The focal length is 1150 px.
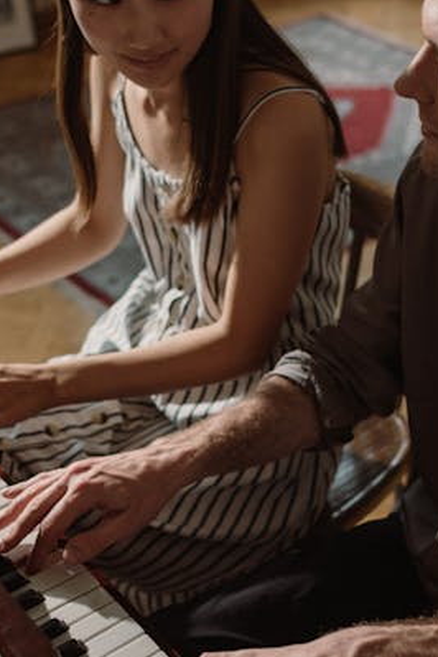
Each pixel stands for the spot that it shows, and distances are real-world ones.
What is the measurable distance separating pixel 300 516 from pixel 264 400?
241 millimetres

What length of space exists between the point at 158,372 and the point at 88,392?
102mm

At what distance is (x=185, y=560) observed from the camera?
1554 millimetres

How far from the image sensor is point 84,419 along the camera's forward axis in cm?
161

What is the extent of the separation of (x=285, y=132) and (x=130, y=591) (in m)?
0.65

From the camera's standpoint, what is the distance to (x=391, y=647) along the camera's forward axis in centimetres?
106

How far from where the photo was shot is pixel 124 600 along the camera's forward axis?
1.16 m

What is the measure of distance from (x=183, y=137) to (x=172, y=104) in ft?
0.18

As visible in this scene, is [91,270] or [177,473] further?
[91,270]

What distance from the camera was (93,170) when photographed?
1.85 metres

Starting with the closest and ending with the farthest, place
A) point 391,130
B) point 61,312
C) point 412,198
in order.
point 412,198 < point 61,312 < point 391,130

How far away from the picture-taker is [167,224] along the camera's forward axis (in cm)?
170

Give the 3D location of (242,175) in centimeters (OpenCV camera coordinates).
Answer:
(3, -21, 155)

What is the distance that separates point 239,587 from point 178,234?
51 cm

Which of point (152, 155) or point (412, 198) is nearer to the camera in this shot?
point (412, 198)

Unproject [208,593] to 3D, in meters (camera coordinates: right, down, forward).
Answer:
(-0.01, 0.35, 1.53)

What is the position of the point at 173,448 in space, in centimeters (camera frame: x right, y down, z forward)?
(-5, 14, 132)

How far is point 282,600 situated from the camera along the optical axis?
4.71 feet

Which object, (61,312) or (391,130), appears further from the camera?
(391,130)

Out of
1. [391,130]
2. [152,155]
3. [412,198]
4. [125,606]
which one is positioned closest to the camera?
[125,606]

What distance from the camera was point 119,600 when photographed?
1.14 m

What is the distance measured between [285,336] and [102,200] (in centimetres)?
42

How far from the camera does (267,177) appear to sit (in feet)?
4.99
